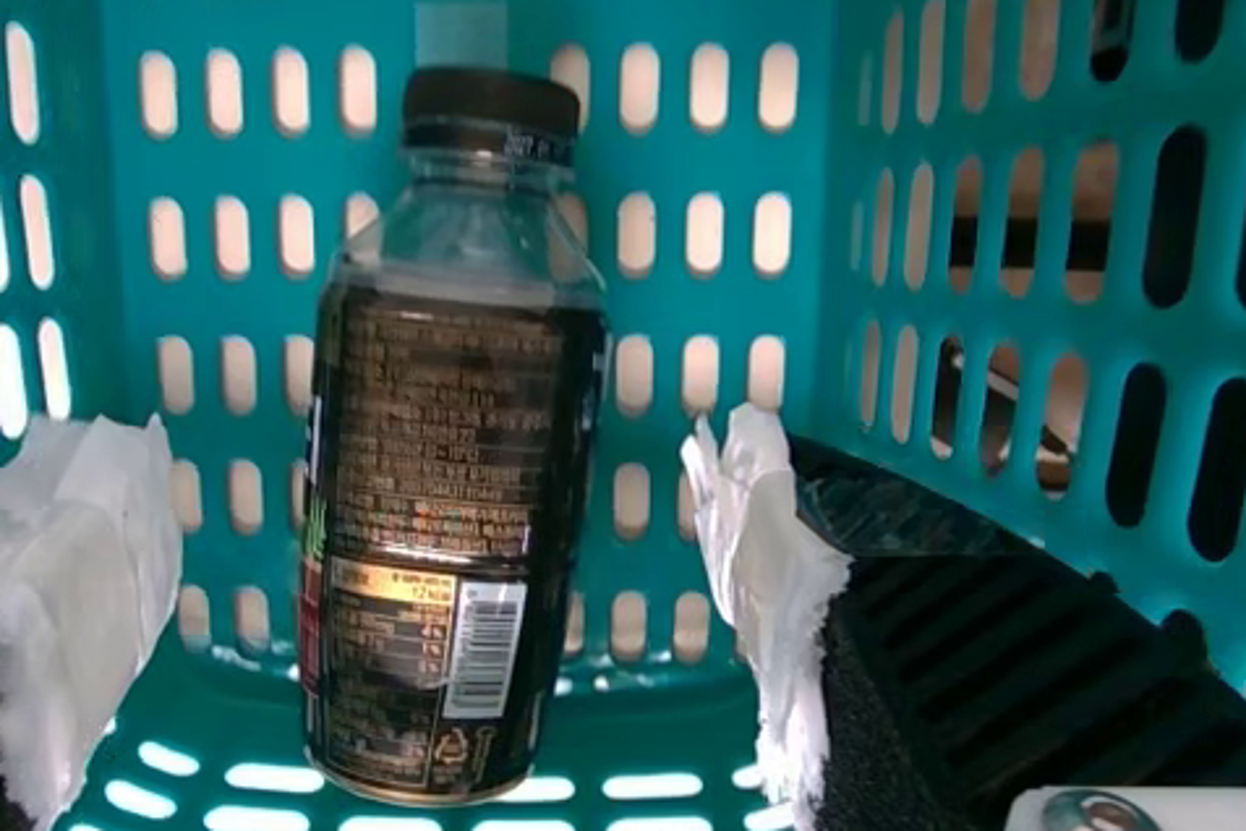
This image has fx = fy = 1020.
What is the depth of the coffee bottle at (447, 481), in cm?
22.7
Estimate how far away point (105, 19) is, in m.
0.266
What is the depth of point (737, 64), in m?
0.264
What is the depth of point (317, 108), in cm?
27.2
